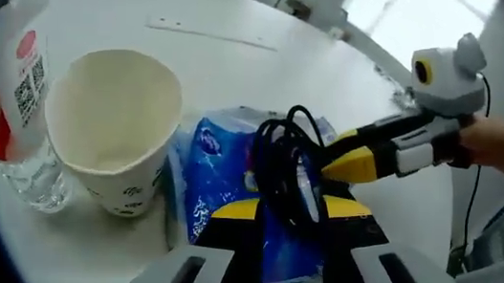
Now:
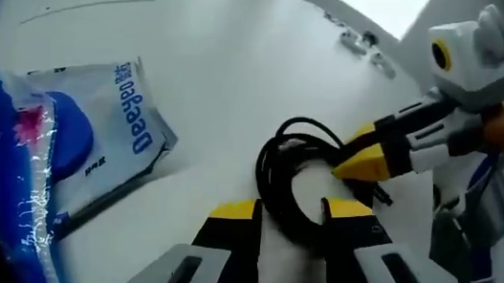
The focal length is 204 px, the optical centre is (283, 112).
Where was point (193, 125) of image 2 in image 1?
hidden
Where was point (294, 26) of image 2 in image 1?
[365, 87]
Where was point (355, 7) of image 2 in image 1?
[398, 59]
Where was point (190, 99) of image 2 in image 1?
hidden
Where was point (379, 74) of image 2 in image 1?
hidden
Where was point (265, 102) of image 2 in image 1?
hidden
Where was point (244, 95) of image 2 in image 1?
hidden
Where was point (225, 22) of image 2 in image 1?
[332, 84]
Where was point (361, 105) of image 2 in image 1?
hidden
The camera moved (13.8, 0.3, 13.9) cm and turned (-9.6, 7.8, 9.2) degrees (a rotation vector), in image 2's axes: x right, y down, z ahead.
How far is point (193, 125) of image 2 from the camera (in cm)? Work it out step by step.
In image 1: hidden, so can't triangulate
Estimated depth ≈ 14.6 cm
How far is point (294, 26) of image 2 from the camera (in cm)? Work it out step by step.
In image 1: (365, 87)
Lens distortion: too large to triangulate
Estimated depth ≈ 52.7 cm
